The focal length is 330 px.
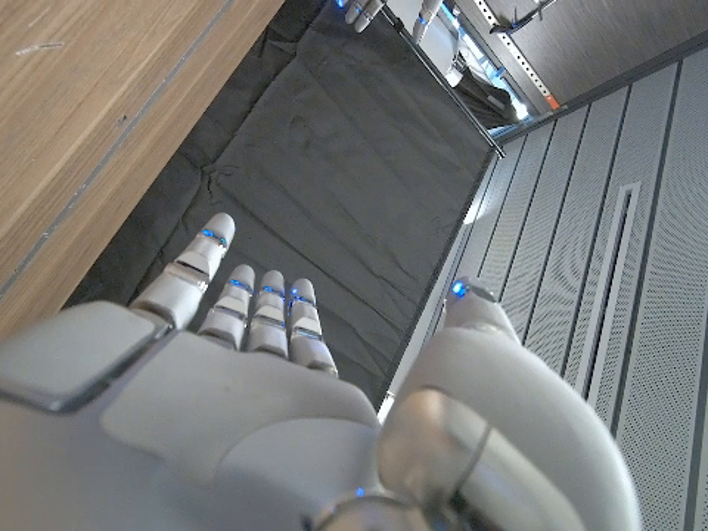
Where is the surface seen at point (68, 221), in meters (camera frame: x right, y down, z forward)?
(-0.348, -0.049, 0.375)

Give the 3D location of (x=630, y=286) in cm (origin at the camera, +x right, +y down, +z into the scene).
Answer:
(112.0, 8.2, 141.5)

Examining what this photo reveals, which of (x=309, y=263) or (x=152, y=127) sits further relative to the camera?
(x=309, y=263)

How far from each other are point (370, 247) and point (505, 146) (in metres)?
2.120

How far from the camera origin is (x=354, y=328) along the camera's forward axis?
1010 millimetres

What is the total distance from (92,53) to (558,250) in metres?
1.991

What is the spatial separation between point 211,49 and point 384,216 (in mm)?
671

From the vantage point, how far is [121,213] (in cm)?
54.8

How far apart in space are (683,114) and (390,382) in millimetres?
1779

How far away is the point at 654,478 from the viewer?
3.492 feet

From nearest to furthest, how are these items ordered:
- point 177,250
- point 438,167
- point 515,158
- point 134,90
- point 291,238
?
1. point 134,90
2. point 177,250
3. point 291,238
4. point 438,167
5. point 515,158

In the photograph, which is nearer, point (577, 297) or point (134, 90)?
point (134, 90)

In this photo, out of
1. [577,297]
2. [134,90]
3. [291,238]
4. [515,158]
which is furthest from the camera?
[515,158]

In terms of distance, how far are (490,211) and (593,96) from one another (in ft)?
2.676

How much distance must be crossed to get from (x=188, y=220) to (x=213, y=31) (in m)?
0.387

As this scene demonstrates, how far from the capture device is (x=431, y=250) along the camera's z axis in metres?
1.177

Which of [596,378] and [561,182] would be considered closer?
[596,378]

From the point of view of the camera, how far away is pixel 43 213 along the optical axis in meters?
0.309

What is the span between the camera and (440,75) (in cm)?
118.2

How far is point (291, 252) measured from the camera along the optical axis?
2.933ft

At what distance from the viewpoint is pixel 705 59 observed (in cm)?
167.7

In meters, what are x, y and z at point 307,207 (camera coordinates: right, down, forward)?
(-0.135, -0.153, 0.927)

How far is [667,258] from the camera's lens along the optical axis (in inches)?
53.70
